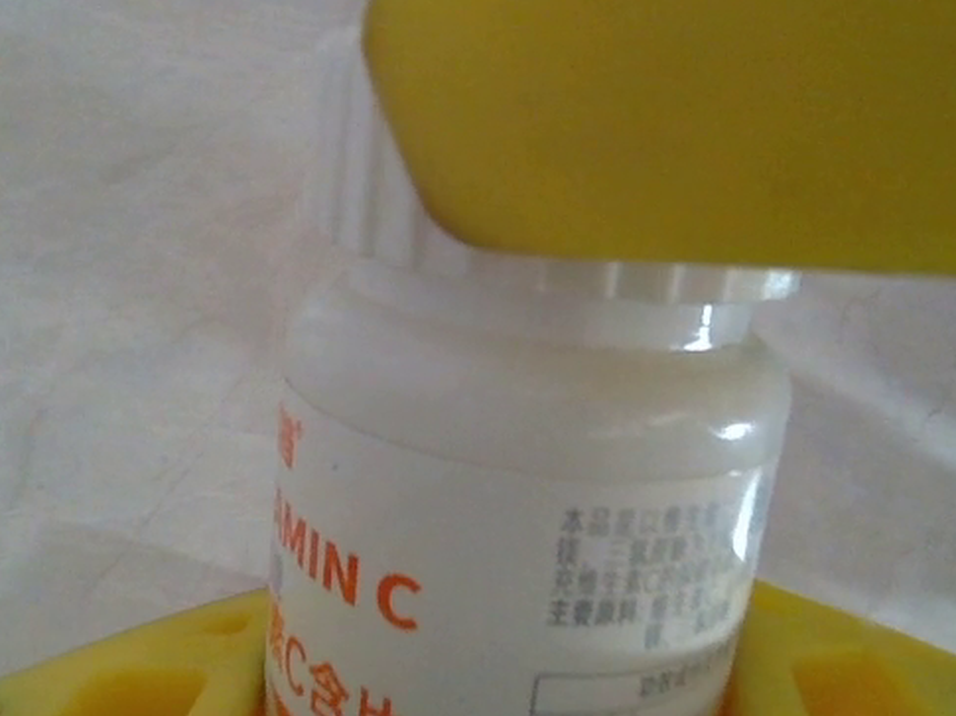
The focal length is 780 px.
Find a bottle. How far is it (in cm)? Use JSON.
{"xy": [533, 444], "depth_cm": 5.4}
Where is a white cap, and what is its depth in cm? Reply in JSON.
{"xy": [375, 217], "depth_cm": 5.7}
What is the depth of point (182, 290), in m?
0.352
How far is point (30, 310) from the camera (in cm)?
33.0
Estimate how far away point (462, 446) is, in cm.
5.4
